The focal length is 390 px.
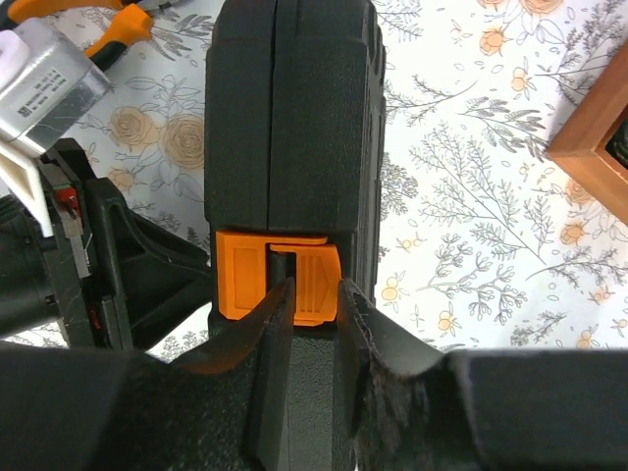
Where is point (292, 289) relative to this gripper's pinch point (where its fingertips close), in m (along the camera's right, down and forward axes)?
(-0.008, -0.001, -0.018)

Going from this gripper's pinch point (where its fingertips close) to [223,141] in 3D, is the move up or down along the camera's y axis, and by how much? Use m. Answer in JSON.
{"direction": "up", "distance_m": 0.057}

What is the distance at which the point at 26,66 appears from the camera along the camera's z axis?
0.417 ft

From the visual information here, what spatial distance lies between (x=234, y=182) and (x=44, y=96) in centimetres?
7.1

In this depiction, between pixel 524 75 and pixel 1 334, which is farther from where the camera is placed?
pixel 524 75

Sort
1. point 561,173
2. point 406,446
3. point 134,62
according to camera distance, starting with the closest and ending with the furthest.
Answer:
point 406,446, point 134,62, point 561,173

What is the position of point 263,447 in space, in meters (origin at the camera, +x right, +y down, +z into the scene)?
(-0.010, 0.037, 0.068)

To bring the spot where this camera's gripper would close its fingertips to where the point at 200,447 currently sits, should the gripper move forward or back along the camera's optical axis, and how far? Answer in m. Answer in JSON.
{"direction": "back", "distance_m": 0.107}

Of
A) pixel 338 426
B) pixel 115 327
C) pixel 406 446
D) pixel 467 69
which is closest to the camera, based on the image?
pixel 406 446

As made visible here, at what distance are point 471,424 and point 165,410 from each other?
0.025 meters

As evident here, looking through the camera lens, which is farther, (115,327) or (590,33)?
(590,33)

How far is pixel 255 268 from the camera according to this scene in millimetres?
153

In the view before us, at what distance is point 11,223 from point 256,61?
0.128 meters

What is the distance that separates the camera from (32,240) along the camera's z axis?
0.168m

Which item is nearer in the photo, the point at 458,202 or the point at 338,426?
the point at 338,426

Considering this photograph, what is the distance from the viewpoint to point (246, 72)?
5.73 inches

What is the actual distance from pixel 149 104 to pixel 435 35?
0.214 metres

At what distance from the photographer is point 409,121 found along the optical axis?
0.292 metres

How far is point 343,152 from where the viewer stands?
0.147 m

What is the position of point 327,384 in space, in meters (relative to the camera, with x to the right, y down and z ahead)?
(0.004, 0.061, 0.163)

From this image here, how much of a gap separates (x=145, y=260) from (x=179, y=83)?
0.457 feet

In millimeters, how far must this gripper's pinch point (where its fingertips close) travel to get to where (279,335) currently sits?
60

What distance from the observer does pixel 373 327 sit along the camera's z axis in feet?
0.307

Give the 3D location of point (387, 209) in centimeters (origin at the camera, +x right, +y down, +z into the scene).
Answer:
(5.5, -2.4, 30.3)

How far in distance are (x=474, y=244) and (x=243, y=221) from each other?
230 millimetres

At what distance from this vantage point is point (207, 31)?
0.264m

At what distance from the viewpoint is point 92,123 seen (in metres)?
0.266
